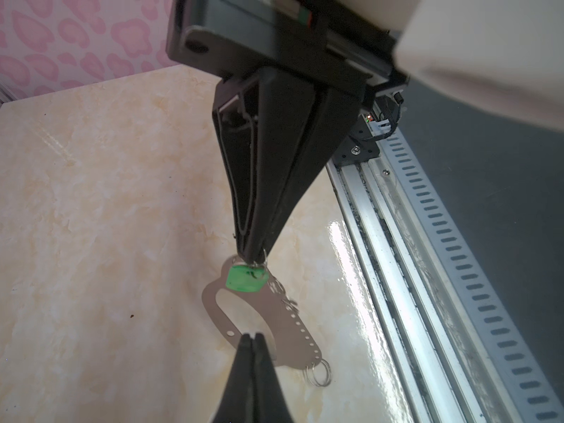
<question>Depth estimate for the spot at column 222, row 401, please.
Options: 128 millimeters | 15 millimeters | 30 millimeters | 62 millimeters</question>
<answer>62 millimeters</answer>
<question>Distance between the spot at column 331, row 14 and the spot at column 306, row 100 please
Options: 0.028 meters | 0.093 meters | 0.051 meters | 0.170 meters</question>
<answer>0.028 meters</answer>
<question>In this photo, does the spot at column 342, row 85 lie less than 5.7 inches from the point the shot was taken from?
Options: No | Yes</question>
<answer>Yes</answer>
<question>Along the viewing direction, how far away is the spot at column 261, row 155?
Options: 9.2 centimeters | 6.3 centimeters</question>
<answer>9.2 centimeters</answer>
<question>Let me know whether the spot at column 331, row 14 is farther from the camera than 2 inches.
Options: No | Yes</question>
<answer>Yes</answer>
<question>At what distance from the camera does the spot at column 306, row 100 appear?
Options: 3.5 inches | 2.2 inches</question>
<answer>3.5 inches</answer>
